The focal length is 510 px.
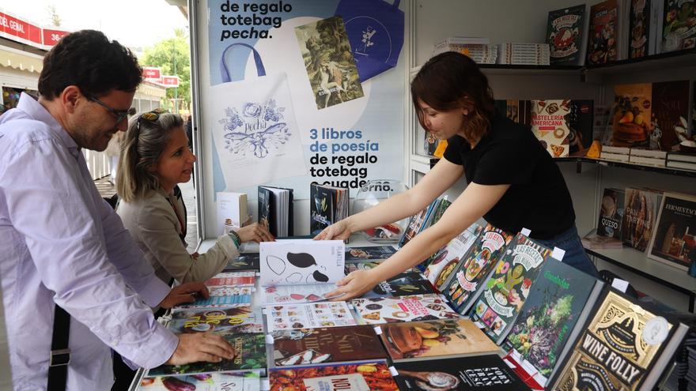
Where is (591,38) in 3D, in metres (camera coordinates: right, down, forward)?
(1.45, -0.94, 3.05)

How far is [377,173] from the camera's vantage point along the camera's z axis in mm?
3230

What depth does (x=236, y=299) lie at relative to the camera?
1856 mm

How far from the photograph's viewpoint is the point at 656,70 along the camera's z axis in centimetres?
294

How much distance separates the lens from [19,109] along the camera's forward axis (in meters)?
1.25

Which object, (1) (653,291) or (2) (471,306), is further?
(1) (653,291)

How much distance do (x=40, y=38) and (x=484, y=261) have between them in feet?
34.0

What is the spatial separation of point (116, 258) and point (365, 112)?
190cm

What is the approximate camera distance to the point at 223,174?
3.12 m

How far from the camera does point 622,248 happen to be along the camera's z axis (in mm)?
2930

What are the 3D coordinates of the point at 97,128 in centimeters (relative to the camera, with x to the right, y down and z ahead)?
(-63, -17, 129)

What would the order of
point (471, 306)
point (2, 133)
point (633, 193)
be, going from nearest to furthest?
point (2, 133)
point (471, 306)
point (633, 193)

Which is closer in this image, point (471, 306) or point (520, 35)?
point (471, 306)

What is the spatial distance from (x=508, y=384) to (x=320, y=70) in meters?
2.29

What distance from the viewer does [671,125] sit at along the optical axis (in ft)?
8.41

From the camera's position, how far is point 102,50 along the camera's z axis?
1.24 m

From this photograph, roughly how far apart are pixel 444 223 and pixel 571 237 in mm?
558

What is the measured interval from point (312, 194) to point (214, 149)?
2.11ft

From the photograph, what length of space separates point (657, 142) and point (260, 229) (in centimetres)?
207

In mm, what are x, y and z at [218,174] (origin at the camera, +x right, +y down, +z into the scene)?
(-787, -125, 3117)

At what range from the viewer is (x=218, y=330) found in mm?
1561

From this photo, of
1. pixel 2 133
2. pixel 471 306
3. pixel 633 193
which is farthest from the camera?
pixel 633 193

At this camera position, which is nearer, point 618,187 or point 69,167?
point 69,167
